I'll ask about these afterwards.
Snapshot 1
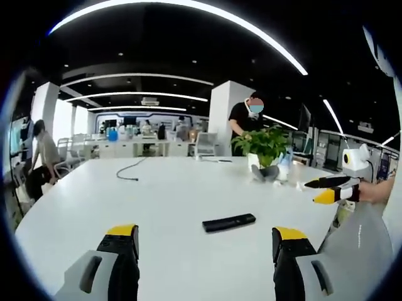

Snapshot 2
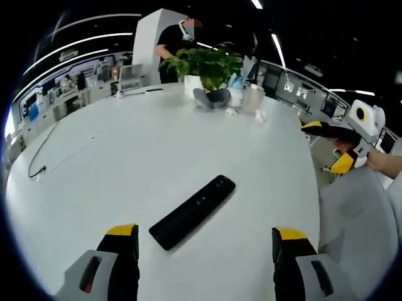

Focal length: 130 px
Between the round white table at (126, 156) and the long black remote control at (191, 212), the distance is 7.4 inches.
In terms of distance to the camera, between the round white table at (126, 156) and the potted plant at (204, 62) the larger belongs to the potted plant.
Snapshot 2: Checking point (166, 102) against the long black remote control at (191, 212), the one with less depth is the long black remote control at (191, 212).
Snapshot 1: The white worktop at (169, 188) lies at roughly 20.5 inches from the camera.
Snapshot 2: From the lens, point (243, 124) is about 17.9 inches away.
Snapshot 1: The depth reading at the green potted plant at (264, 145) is 28.2 inches.
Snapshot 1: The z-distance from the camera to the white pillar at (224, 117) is 118.6 inches.
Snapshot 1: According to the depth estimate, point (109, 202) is 13.3 inches from the camera.
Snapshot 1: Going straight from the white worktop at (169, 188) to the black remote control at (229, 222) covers 11.7 inches.
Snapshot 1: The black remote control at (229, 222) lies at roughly 12.6 inches from the camera.
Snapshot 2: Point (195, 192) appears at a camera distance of 8.3 inches.
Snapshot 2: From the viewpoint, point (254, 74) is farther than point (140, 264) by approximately 49.9 inches.
